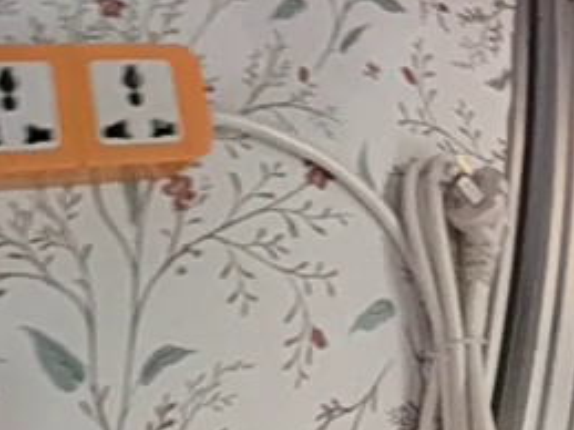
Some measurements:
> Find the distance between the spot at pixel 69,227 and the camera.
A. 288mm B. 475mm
A
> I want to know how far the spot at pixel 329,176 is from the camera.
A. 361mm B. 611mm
A
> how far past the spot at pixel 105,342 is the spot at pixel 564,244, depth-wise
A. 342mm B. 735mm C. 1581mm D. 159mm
D
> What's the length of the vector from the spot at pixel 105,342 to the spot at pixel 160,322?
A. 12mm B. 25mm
B
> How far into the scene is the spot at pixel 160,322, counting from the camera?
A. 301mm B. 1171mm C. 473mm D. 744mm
A
